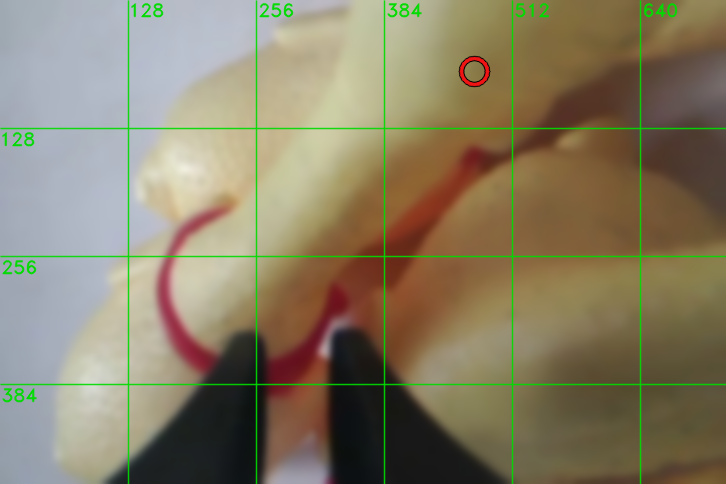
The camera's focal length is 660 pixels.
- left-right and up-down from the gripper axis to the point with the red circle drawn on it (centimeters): right: 2.2 / up: 5.9
